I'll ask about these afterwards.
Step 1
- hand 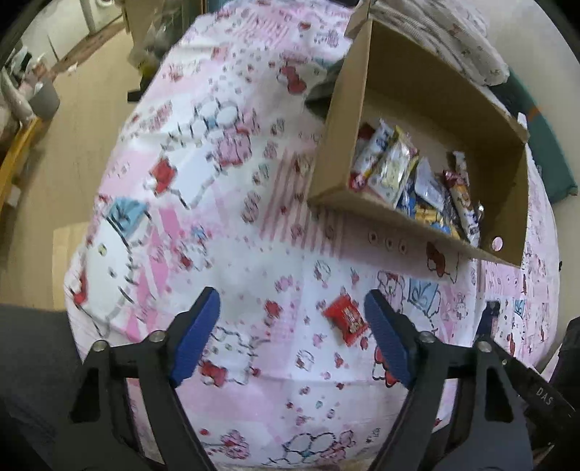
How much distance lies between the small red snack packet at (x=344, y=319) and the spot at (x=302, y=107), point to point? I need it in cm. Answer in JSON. {"result_cm": 24.3}
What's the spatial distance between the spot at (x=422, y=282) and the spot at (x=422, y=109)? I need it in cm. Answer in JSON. {"result_cm": 22.8}
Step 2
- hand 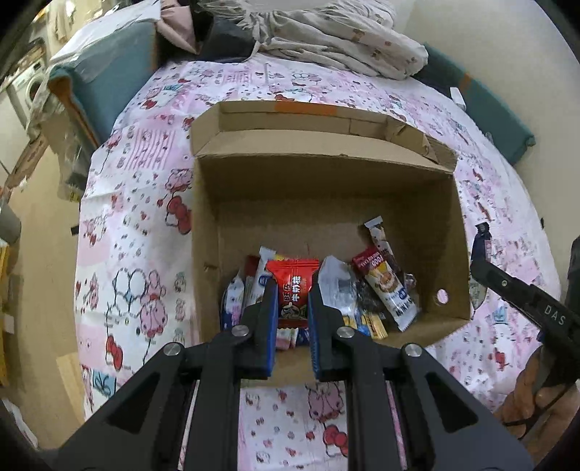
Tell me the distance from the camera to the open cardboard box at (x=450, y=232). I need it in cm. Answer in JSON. {"result_cm": 22.6}
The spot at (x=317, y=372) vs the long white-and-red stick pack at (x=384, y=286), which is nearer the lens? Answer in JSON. {"result": "spot at (x=317, y=372)"}
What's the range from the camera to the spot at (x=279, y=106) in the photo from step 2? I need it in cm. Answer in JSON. {"result_cm": 30.4}
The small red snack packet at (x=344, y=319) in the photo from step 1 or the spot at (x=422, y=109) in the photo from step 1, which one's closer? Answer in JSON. {"result": "small red snack packet at (x=344, y=319) in the photo from step 1"}
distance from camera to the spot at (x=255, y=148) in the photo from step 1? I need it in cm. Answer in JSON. {"result_cm": 22.0}
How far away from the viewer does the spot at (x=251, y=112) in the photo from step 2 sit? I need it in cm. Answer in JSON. {"result_cm": 30.0}
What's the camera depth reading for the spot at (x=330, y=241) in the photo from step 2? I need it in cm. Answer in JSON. {"result_cm": 27.2}
